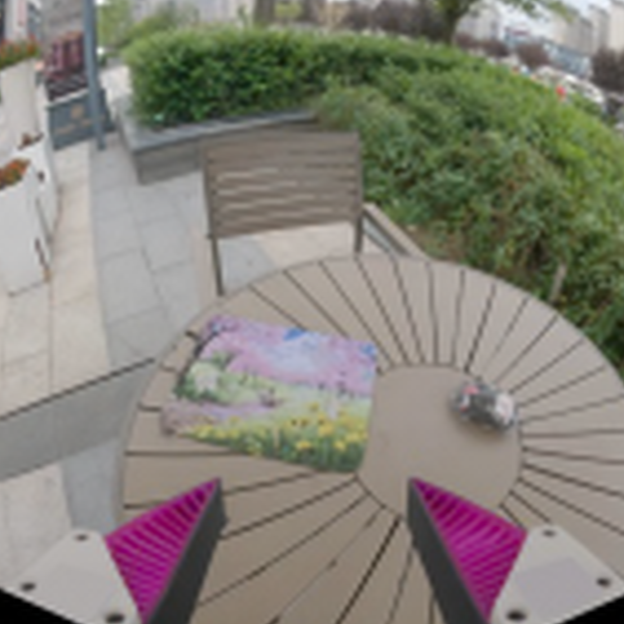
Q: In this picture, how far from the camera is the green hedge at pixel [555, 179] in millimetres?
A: 1728
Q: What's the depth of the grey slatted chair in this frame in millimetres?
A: 1155
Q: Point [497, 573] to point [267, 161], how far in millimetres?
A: 1172
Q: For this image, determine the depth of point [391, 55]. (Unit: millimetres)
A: 3388
